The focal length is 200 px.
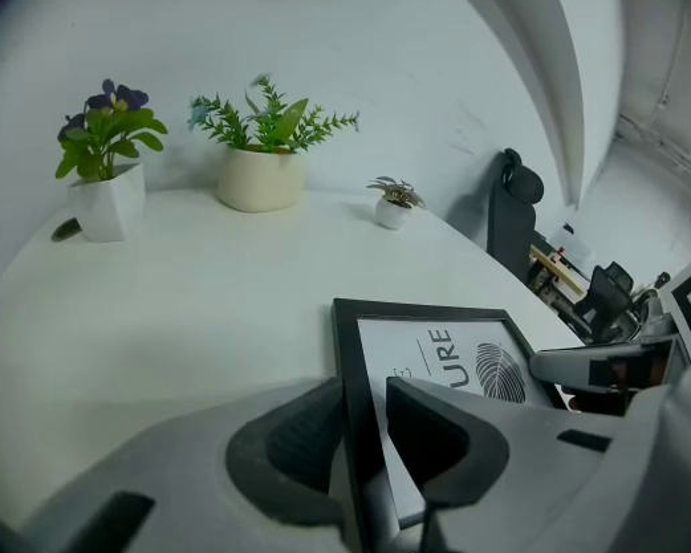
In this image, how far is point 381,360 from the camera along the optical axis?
0.421 ft

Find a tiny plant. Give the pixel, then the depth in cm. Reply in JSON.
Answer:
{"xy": [394, 196], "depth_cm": 29.3}

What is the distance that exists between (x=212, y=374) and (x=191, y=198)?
27.5 cm

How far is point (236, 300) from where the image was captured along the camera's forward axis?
5.67 inches

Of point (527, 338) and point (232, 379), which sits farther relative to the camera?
point (527, 338)

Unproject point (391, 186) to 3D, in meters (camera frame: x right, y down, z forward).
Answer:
(0.070, -0.140, 0.289)

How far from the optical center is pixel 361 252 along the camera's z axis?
24.3 centimetres

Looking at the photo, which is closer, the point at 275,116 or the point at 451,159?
the point at 275,116

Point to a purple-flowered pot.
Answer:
[105, 170]

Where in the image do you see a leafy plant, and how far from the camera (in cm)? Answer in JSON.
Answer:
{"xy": [264, 162], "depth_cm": 22.5}

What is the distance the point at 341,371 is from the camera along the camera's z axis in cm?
11.7

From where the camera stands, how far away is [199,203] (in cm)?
24.4

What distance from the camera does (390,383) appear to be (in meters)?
0.09

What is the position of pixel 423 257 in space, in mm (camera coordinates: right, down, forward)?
(113, -28, 277)

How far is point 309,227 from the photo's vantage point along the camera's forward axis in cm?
26.1

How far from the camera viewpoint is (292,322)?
0.14 metres

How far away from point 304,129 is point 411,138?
299mm

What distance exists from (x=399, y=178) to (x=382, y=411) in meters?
0.53

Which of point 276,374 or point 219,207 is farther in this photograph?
point 219,207

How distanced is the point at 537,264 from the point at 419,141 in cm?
126.1
